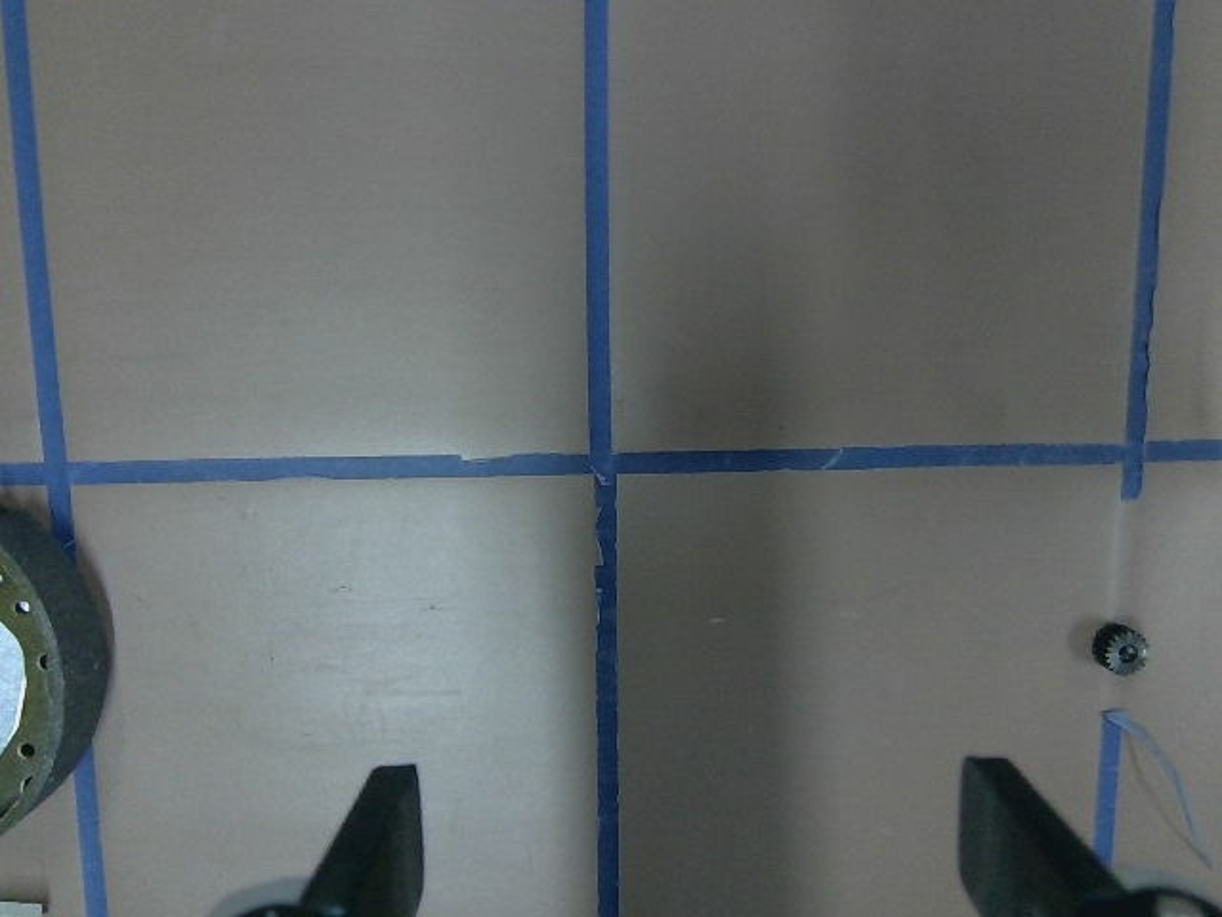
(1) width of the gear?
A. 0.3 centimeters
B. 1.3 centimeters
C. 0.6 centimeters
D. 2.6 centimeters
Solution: D
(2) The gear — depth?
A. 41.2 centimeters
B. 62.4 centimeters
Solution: A
